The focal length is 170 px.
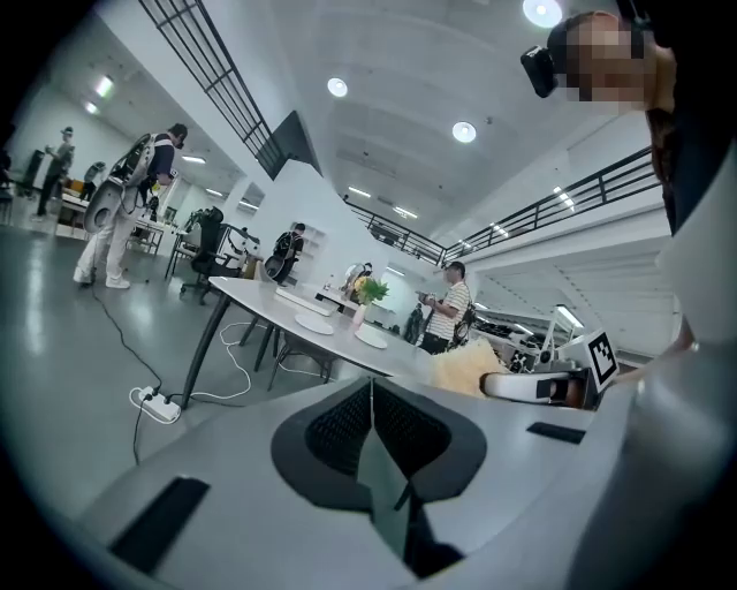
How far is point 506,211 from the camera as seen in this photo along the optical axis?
10.621 feet

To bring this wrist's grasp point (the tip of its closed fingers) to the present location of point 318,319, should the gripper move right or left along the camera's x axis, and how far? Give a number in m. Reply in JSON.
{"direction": "left", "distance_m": 0.216}

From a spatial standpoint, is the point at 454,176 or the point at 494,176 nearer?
the point at 494,176

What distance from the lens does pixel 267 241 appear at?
4084 mm

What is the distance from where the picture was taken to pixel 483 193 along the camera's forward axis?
4006 mm

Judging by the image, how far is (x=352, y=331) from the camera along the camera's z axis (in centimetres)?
80.6

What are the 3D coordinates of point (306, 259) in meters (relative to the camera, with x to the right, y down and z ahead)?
(-1.547, -0.844, 4.141)

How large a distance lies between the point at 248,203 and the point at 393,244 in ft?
16.113

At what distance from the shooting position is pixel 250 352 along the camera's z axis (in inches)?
54.12

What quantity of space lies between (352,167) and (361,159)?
1.515ft

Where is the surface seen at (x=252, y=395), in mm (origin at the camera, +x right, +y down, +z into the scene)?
(-768, 675, 925)

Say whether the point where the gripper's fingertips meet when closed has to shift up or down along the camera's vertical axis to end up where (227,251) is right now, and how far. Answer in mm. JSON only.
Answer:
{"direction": "up", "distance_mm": 933}

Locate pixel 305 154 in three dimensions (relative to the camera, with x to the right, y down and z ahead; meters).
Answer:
(-2.231, -4.891, 4.964)

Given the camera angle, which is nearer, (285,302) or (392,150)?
(285,302)

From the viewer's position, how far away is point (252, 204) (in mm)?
4251

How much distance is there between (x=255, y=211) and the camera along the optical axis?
4.210 metres

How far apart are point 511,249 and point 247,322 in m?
4.298

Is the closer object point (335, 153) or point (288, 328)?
point (288, 328)

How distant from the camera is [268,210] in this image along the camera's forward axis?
13.543 ft

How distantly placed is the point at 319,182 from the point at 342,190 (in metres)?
2.122

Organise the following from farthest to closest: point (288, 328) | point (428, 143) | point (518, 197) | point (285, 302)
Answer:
point (428, 143), point (518, 197), point (285, 302), point (288, 328)

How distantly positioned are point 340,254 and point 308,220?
1.266 meters

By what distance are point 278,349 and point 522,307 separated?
548.9 cm

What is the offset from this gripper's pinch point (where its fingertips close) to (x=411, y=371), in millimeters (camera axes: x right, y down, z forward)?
(145, 228, 478)

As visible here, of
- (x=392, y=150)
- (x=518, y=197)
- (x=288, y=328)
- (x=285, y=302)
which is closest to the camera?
(x=288, y=328)

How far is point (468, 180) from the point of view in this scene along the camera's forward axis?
3.972m

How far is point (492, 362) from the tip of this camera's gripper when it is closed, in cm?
15.0
